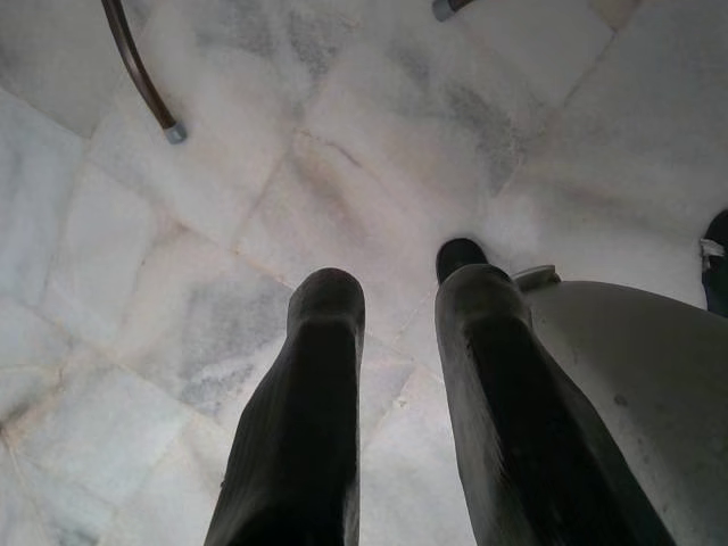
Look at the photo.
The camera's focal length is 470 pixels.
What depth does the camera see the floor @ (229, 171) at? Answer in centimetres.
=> 61.1 centimetres
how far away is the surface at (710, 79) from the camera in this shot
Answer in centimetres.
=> 51.8 centimetres
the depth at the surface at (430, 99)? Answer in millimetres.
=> 565 millimetres
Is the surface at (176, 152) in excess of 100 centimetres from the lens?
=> no
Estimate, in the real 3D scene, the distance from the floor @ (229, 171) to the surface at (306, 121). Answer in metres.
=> 0.123 metres
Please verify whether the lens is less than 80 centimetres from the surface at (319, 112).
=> yes
